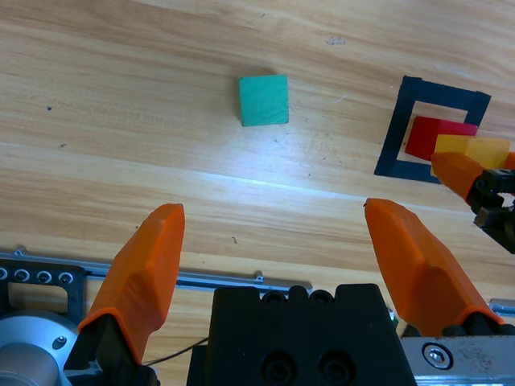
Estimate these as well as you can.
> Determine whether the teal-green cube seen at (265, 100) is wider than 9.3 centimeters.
nope
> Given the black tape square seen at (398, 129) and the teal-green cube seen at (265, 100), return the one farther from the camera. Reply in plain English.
Seen from the camera, of the black tape square seen at (398, 129) and the teal-green cube seen at (265, 100) the further one is the black tape square.
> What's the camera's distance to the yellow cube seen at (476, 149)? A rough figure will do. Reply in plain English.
In camera coordinates, the yellow cube seen at (476, 149) has a depth of 26 centimeters.
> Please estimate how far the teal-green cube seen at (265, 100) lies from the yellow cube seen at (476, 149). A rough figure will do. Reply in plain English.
The distance of the teal-green cube seen at (265, 100) from the yellow cube seen at (476, 149) is about 18 centimeters.
